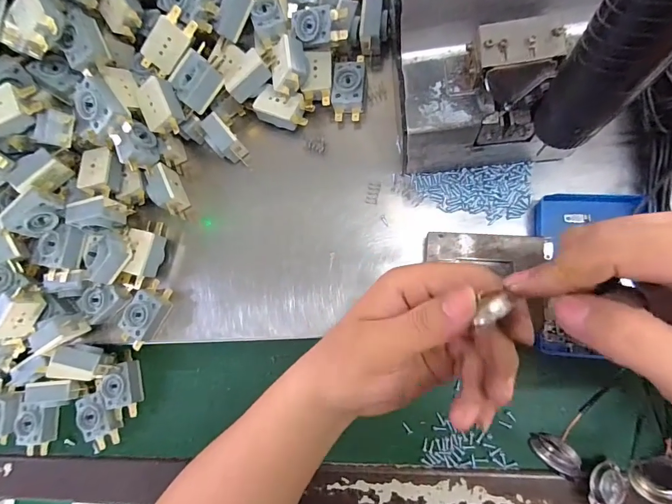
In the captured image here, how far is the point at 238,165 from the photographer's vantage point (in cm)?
34.2

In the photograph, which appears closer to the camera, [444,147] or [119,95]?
[444,147]

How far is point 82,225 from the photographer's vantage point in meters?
0.310

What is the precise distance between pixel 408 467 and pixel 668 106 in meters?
0.319

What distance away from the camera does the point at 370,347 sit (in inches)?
7.33

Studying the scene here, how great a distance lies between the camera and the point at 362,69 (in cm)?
31.3

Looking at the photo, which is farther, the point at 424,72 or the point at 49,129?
the point at 49,129

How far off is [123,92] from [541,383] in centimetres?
40.9

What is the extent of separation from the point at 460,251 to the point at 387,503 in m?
0.203

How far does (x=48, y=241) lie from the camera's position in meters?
0.313

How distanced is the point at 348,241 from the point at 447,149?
0.104m

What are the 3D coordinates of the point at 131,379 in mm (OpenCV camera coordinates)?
(-182, 113, 335)

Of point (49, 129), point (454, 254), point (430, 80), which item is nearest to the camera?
point (430, 80)

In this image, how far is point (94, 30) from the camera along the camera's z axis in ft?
0.967

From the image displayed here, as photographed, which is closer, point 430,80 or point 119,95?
point 430,80

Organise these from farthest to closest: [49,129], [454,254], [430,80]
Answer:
[49,129] → [454,254] → [430,80]

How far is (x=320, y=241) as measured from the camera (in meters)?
0.314

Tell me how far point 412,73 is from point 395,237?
4.72 inches

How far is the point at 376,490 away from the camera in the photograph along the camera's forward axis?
0.296 meters

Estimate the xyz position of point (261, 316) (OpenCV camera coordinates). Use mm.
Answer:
(-62, 54, 312)

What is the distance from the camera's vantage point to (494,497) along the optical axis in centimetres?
28.2

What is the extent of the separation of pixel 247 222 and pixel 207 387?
15.5 cm

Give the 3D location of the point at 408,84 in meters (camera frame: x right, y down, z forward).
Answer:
(0.046, -0.106, 0.238)
